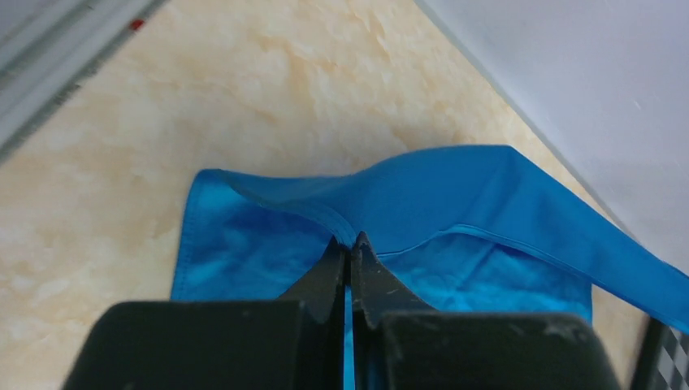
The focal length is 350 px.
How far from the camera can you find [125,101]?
21.5cm

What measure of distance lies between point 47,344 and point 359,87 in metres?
0.27

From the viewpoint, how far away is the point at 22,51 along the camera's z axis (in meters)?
0.19

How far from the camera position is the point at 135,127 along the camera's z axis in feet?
0.71

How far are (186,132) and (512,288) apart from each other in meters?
0.34

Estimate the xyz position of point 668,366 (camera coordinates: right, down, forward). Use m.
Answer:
(0.441, 0.237, 0.483)

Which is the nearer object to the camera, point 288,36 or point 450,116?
point 288,36

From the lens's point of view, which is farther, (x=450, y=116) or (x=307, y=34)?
(x=450, y=116)

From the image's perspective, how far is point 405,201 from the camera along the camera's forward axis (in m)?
0.20

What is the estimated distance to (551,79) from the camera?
0.39 m

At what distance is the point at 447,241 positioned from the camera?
0.33 m

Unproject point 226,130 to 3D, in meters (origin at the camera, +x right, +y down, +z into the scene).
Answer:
(-0.086, -0.045, 0.243)

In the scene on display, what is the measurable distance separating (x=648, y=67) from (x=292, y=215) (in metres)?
0.36

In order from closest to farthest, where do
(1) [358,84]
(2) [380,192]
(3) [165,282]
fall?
(2) [380,192] < (3) [165,282] < (1) [358,84]

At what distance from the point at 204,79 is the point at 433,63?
224 mm

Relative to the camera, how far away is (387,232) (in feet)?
0.64

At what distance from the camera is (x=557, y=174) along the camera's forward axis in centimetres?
44.3
